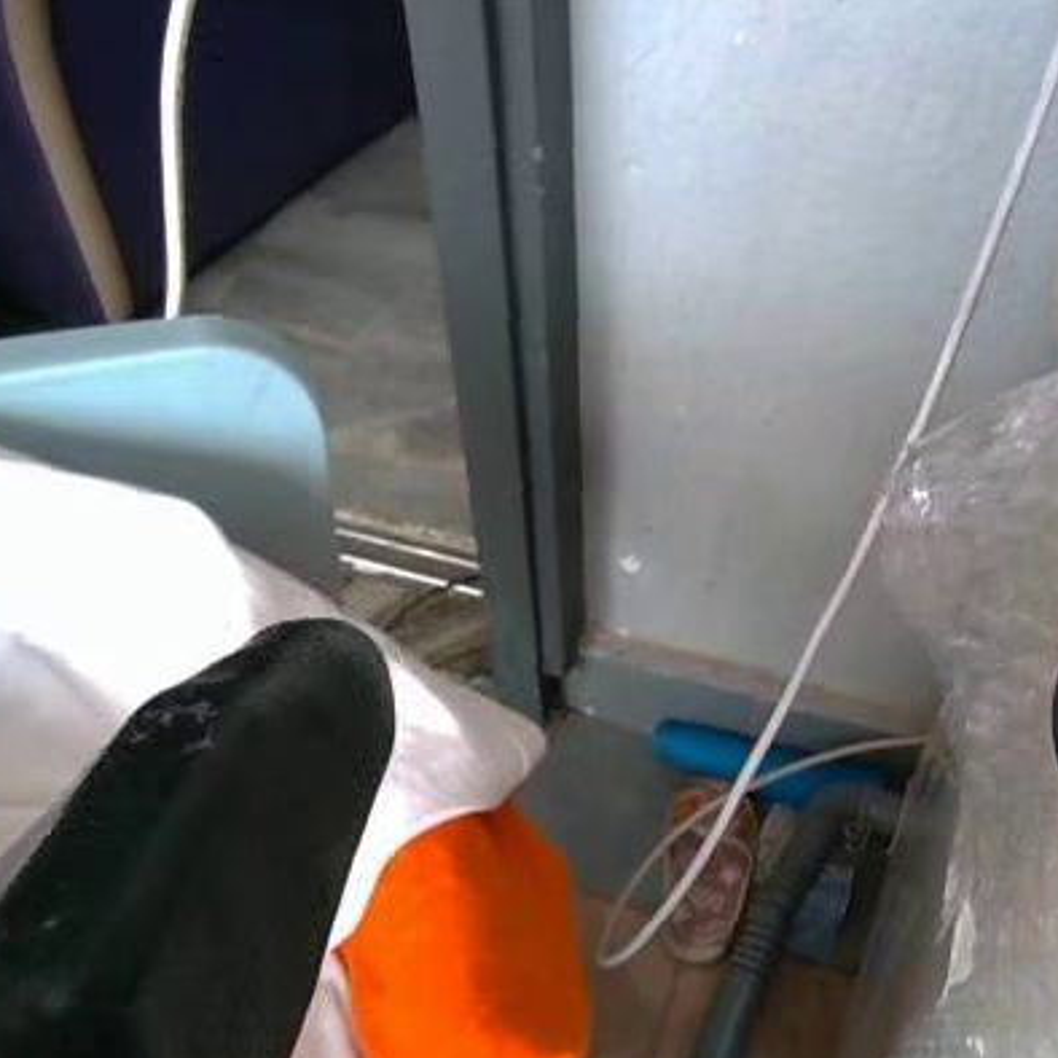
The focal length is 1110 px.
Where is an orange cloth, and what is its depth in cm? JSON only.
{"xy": [465, 949], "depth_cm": 25.2}
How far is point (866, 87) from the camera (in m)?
0.641
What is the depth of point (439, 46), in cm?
63.7
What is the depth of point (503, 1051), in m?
0.238
